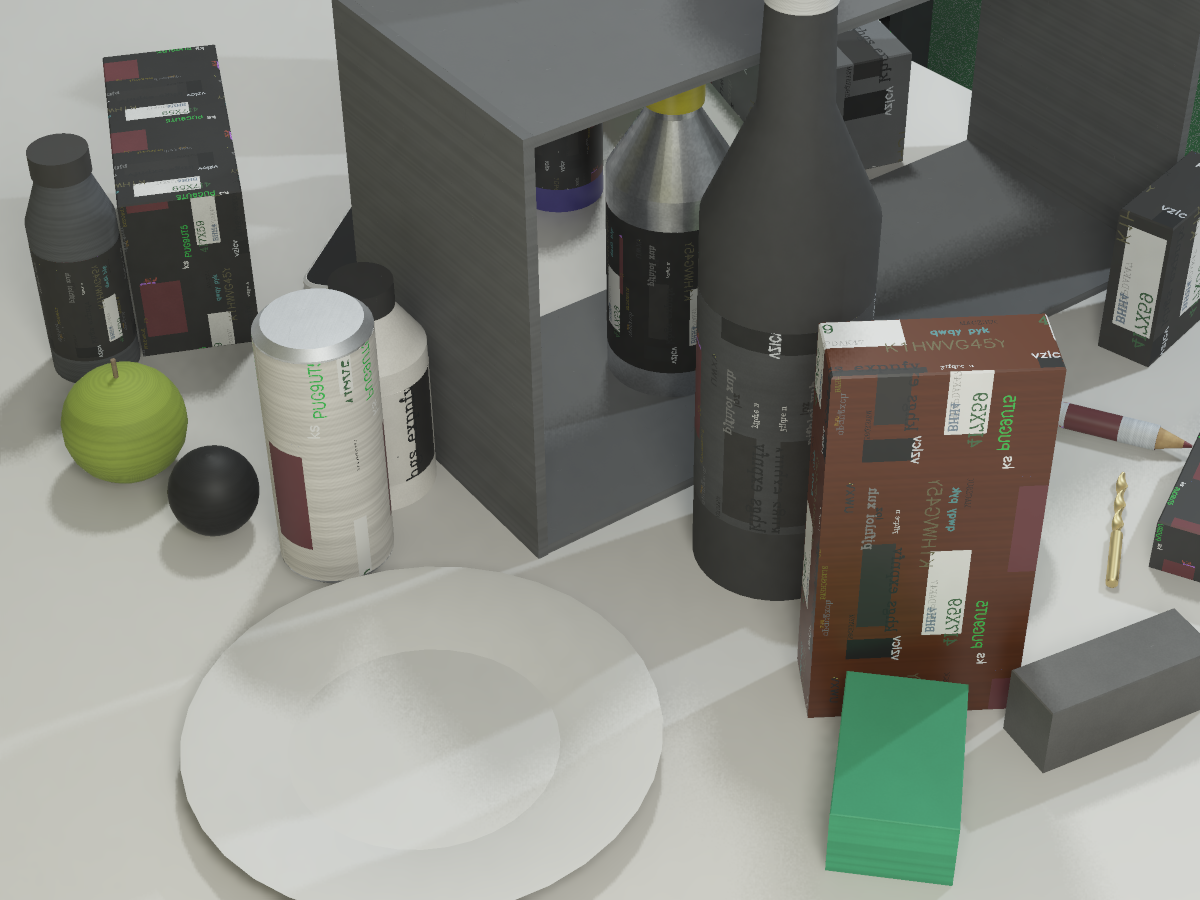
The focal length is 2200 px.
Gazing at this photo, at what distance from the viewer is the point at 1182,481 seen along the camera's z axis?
1.023 metres

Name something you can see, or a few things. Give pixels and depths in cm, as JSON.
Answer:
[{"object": "plate", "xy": [421, 739], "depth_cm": 93.5}, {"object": "block", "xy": [1105, 690], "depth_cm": 90.9}]

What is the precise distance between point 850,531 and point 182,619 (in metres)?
0.316

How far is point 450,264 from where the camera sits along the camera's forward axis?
0.987 meters

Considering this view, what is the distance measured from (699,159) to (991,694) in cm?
28.8

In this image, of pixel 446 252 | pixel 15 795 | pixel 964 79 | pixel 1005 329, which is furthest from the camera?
pixel 964 79

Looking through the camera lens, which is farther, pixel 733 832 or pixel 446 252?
pixel 446 252

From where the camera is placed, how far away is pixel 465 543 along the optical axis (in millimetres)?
1038

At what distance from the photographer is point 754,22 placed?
3.155ft

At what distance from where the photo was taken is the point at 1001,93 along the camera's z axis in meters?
1.264

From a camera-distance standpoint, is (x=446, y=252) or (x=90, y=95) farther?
(x=90, y=95)

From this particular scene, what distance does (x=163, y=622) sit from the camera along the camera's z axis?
998 mm

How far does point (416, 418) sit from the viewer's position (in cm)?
103.4

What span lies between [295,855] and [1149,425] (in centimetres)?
47.3

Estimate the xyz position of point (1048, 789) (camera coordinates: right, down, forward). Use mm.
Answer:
(186, 141, 914)

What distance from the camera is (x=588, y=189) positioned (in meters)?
1.256

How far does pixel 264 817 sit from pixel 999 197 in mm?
591

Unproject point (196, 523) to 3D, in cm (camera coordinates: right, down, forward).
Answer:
(-18.7, 3.4, 102.2)
